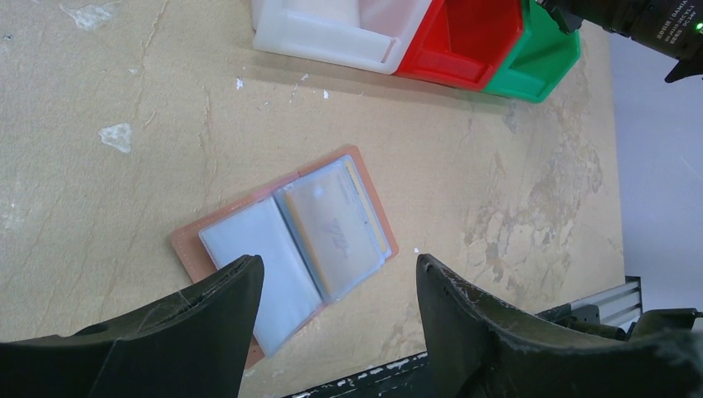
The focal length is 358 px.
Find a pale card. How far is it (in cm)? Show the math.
Position in the image: (337, 229)
Endpoints: (309, 174), (362, 281)
Apparent span = √((362 - 309)² + (281 - 174)²) = 119 px
Actual span ≈ 9.5 cm
Depth = focal length × actual span / apparent span = 358 × 9.5 / 119 = 28.6 cm
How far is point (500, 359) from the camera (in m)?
0.065
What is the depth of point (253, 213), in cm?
23.9
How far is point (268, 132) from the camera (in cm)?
26.1
